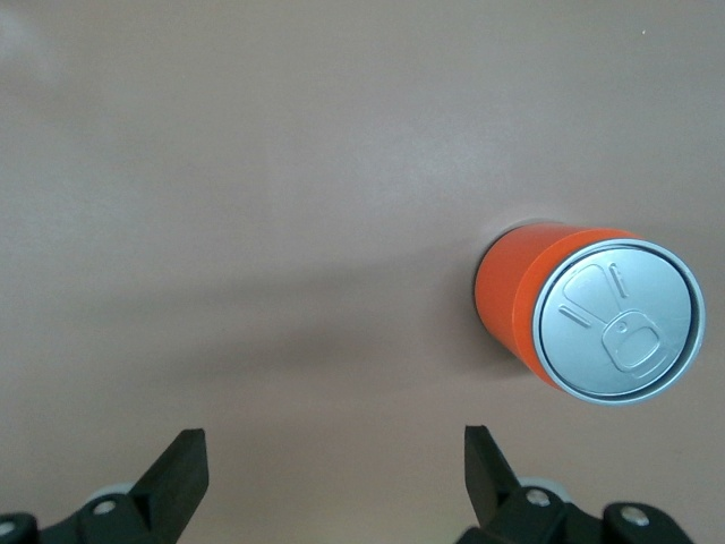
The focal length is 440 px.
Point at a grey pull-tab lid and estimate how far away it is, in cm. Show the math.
Position in the image: (620, 308)
Opposite edges: (534, 321), (704, 321)
Size in pixels = 704 - 534 = 170 px
True size ~ 16.3 cm
Distance = focal length * true size / size in pixels = 440 * 16.3 / 170 = 42.2 cm
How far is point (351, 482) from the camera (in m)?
0.674
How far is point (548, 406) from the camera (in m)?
0.650
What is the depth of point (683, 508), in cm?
67.0
